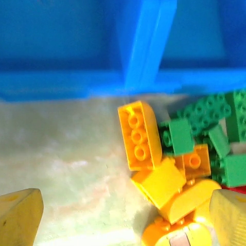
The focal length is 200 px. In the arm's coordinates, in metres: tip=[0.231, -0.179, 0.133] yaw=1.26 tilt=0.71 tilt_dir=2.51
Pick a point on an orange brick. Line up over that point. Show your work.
Orange brick: at (139, 136)
Going straight down, the gripper lands at: (96, 169)
Offset right in the picture ≈ 0.039 m
Offset up in the picture ≈ 0.033 m
Picture right, in the arm's axes = (cos(yaw), sin(yaw)) = (cos(1.26), sin(1.26)) = (0.306, 0.952)
Picture up, in the arm's axes = (-sin(yaw), cos(yaw)) = (-0.952, 0.306)
Move = offset right × picture right + offset up × picture up = 0.039 × (0.306, 0.952) + 0.033 × (-0.952, 0.306) = (-0.019, 0.047) m
Goal = tip + move = (0.231, -0.179) + (-0.019, 0.047) = (0.212, -0.132) m
Length of the move = √((-0.019)² + 0.047²) = 0.051 m
Lined up before the move (within 0.02 m)? 0.051 ≥ 0.02, so no
